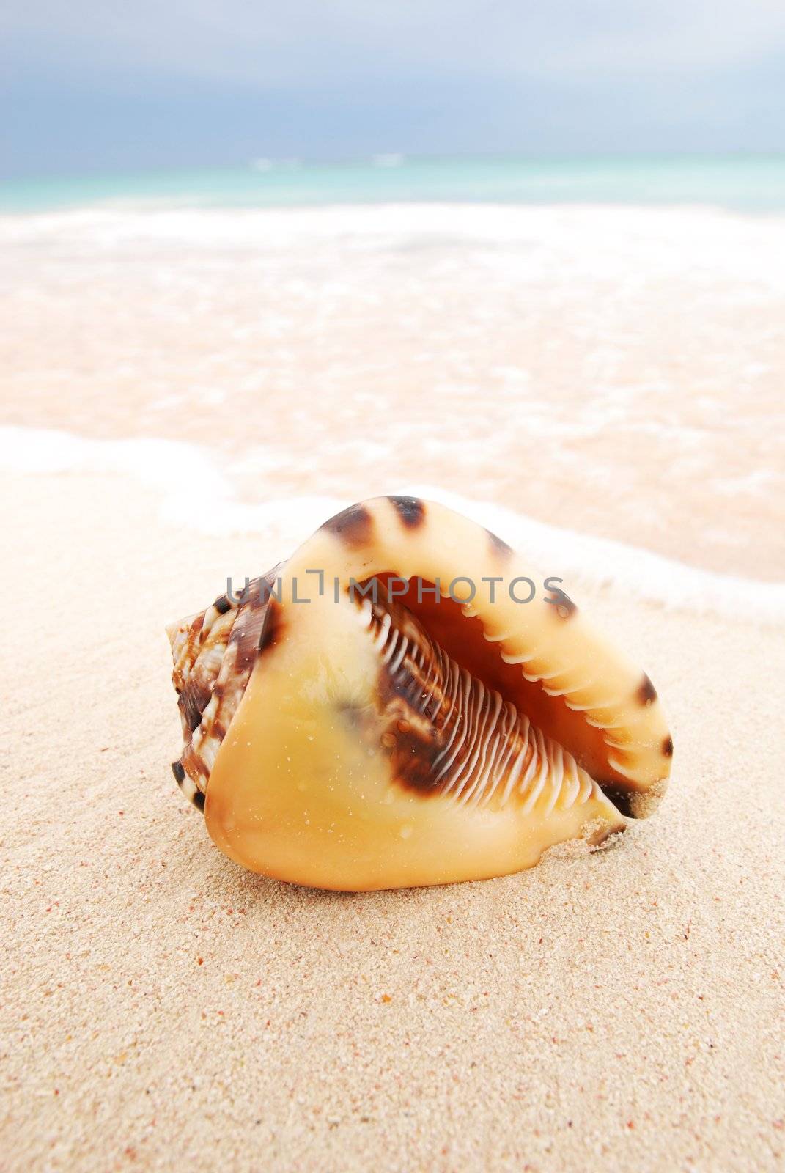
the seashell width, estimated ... 12.0cm
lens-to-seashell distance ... 35.7cm
